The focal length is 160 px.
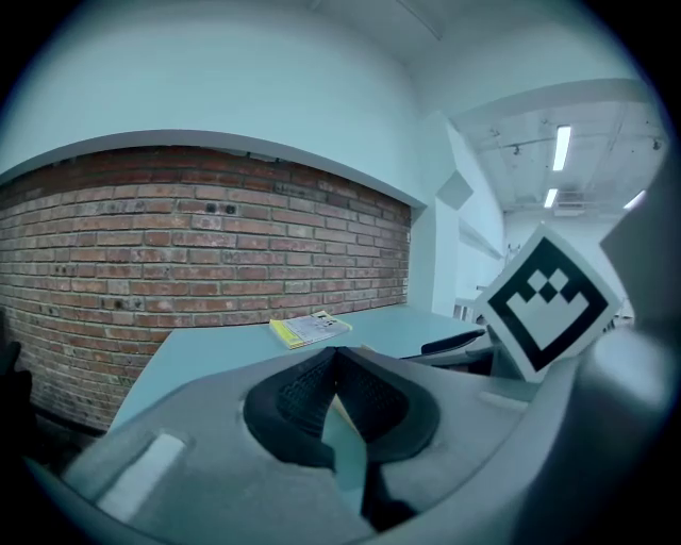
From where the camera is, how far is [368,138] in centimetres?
64.9

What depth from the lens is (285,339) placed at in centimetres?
46.7

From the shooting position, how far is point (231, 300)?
53.5 cm

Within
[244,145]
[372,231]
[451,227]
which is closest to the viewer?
[244,145]

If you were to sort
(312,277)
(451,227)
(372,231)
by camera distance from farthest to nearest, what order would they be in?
(451,227)
(372,231)
(312,277)

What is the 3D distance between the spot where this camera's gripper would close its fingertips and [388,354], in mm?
404

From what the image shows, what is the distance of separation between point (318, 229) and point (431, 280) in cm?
76.4

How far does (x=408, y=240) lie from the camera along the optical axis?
3.465 feet

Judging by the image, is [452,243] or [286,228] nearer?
[286,228]

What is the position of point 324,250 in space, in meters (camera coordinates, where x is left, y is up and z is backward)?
(0.061, 0.088, -0.726)

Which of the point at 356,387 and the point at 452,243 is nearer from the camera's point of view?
the point at 356,387

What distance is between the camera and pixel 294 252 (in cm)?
65.4

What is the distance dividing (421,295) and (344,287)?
0.568m

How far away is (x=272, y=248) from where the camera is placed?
0.606m

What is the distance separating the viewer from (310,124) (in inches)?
19.48

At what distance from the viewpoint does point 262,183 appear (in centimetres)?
55.7

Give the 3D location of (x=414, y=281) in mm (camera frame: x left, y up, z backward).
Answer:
(-530, -80, -1041)

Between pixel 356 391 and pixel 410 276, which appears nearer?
pixel 356 391

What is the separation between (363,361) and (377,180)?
2.630 feet

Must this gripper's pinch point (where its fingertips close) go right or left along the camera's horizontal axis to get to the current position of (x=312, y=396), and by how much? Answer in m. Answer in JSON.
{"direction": "left", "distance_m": 0.022}

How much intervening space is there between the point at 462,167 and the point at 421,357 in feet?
4.145

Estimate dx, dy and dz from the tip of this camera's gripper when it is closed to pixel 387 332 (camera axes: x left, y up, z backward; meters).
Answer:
(-0.190, -0.194, -0.484)

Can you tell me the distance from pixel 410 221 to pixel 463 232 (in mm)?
1162

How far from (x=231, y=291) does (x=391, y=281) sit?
33.88 inches

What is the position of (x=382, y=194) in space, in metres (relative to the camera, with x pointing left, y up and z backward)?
(-0.272, 0.458, -0.898)

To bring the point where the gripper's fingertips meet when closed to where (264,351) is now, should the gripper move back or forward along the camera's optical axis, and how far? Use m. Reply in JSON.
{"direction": "forward", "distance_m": 0.299}

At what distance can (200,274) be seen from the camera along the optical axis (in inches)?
18.58
